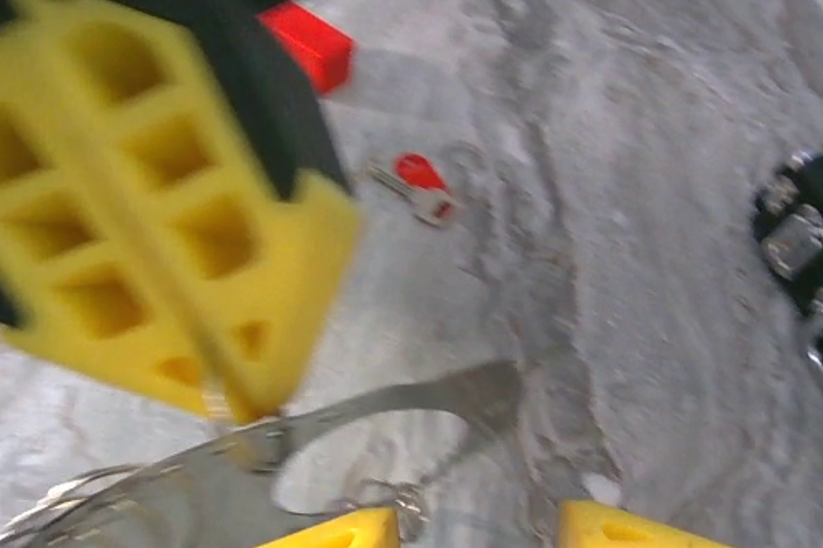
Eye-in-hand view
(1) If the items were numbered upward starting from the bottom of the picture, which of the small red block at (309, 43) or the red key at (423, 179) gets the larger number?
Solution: The small red block.
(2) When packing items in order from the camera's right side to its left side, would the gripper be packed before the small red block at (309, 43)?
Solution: Yes.
